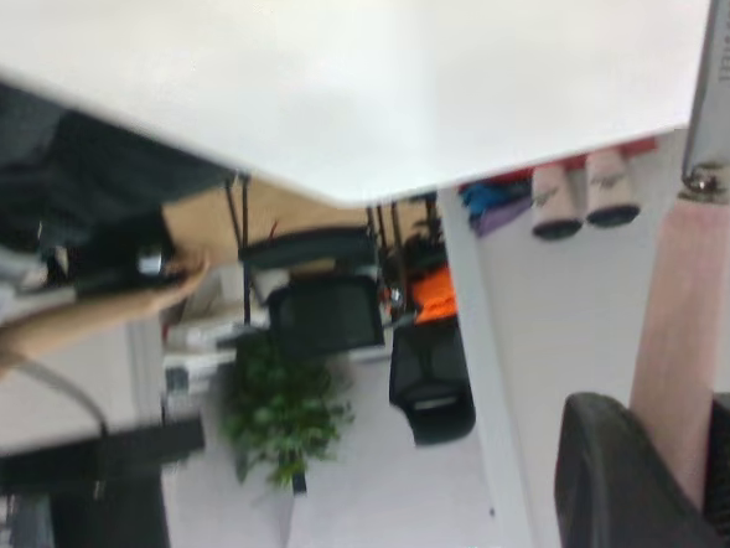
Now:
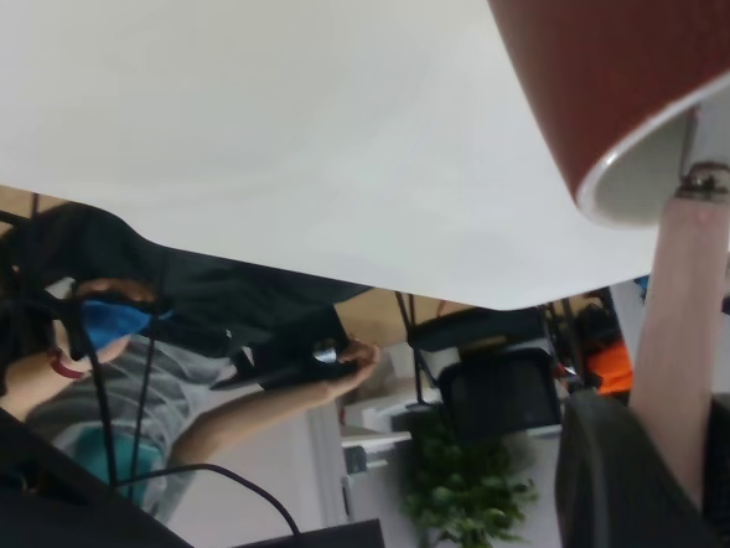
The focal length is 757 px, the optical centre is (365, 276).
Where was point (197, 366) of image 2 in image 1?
[1, 261]
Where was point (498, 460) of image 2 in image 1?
[320, 383]
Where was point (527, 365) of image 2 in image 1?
[354, 289]
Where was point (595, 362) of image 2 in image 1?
[418, 289]
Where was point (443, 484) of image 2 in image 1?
[264, 405]
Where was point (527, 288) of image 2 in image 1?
[375, 176]
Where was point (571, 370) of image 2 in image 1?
[396, 295]
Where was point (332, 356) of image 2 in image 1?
[158, 265]
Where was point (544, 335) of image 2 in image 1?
[374, 261]
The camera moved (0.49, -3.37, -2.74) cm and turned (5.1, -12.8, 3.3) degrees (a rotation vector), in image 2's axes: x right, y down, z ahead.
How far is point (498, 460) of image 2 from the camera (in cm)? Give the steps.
Match in image 1: (320, 383)
Lens distortion: small
With the camera's turn undone = (320, 383) rotated by (-5.1, 12.8, -3.3) degrees = (499, 452)
Parallax in y = 452 - 460 = -8 px, too small to triangulate
Depth ~ 315.0 cm
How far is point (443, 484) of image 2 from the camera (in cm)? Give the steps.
Match in image 1: (264, 405)
Lens distortion: small
With the camera's turn undone = (264, 405) rotated by (-5.1, 12.8, -3.3) degrees = (443, 476)
Parallax in y = 476 - 484 = -8 px, too small to triangulate
Depth ~ 310.8 cm
